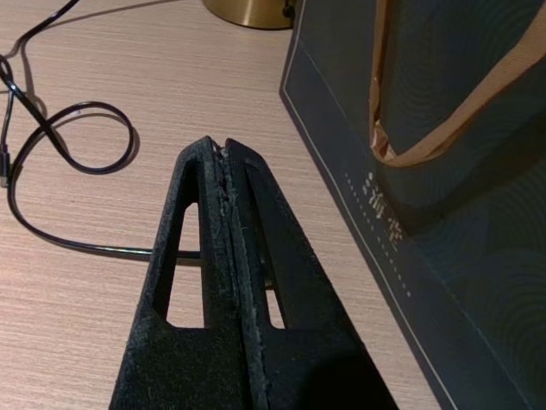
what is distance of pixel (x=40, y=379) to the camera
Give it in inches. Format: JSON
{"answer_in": 10.4}
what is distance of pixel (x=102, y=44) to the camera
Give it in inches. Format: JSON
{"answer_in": 17.8}
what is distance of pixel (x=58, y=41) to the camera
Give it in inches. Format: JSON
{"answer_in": 17.6}
